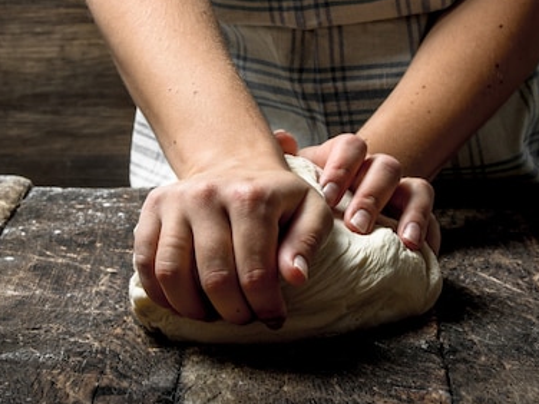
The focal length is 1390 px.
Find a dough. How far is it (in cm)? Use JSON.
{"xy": [327, 288], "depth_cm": 71.6}
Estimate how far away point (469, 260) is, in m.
0.797
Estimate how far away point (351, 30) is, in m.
0.930
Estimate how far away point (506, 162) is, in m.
0.961
